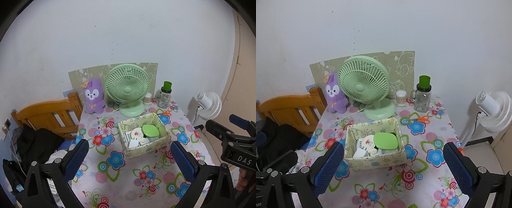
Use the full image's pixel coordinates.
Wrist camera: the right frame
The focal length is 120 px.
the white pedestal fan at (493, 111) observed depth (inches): 21
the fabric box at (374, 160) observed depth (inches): 14
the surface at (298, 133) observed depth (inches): 36
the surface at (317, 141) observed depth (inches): 21
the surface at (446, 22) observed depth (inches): 18
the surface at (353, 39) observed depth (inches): 22
